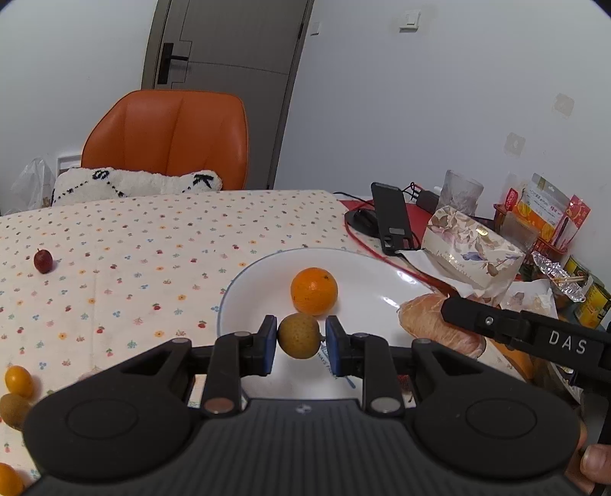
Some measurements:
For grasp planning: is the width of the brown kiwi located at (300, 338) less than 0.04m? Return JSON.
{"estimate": true}
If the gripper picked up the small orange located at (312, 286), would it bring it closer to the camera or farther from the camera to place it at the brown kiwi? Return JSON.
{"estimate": "closer"}
